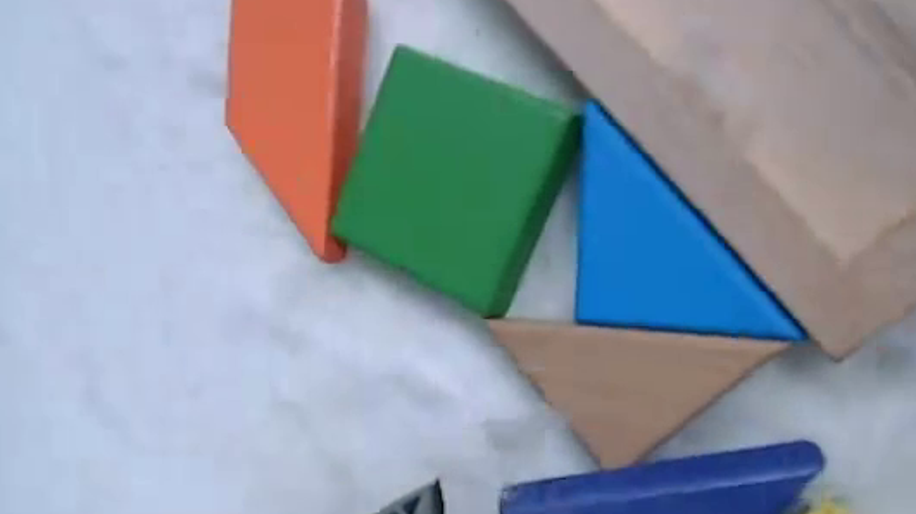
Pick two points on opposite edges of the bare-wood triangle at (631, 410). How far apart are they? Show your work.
Actual span ≈ 2.1 cm
Edges: (626, 463), (639, 329)
Span in pixels = √((639 − 626)² + (463 − 329)²) = 135 px
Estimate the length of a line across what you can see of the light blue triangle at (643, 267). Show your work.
Actual span ≈ 2.3 cm
Edges: (582, 323), (701, 216)
Span in pixels = √((701 − 582)² + (323 − 216)²) = 160 px
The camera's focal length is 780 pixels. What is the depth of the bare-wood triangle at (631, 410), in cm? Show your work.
Depth = focal length × actual span ÷ span in pixels = 780 × 2.1 ÷ 135 = 12.1 cm
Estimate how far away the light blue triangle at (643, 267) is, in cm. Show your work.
Depth = focal length × actual span ÷ span in pixels = 780 × 2.3 ÷ 160 = 11.2 cm
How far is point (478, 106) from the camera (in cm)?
12.2
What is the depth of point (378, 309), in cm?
14.4
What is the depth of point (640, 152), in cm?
11.7
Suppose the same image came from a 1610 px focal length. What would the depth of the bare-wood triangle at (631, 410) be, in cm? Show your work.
Depth = focal length × actual span ÷ span in pixels = 1610 × 2.1 ÷ 135 = 25.0 cm
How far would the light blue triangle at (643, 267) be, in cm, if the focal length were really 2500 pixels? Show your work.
Depth = focal length × actual span ÷ span in pixels = 2500 × 2.3 ÷ 160 = 35.9 cm
